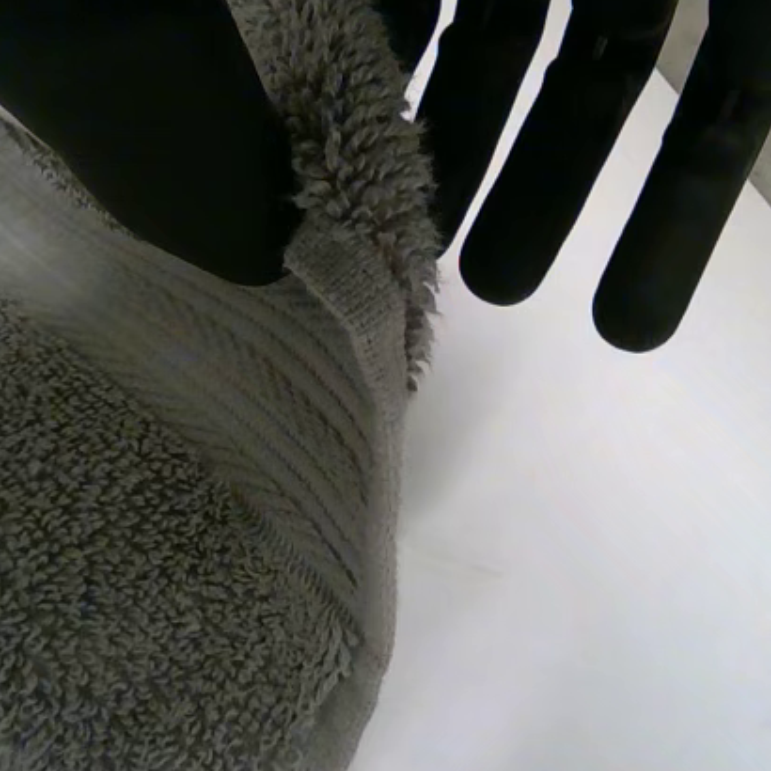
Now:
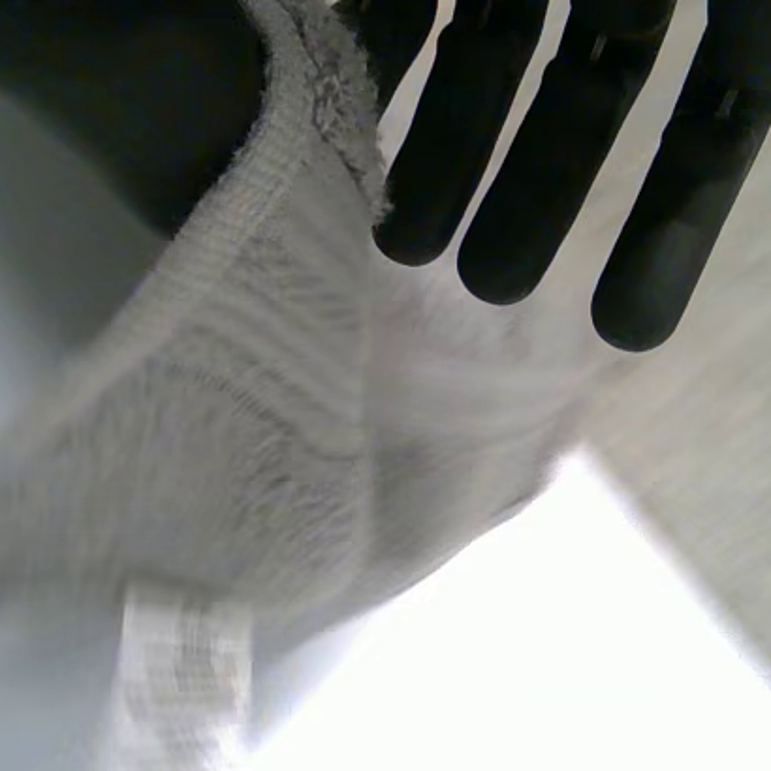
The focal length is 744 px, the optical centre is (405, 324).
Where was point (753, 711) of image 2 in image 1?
out of view
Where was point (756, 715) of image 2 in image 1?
out of view
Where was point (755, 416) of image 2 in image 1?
out of view
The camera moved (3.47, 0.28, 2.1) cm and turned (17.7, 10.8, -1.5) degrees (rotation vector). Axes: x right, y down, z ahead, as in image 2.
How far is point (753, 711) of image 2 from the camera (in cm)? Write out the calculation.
Match in image 1: out of view, so can't triangulate
Depth ≈ 48.4 cm
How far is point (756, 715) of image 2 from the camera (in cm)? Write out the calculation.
Match in image 1: out of view, so can't triangulate
Depth ≈ 48.4 cm
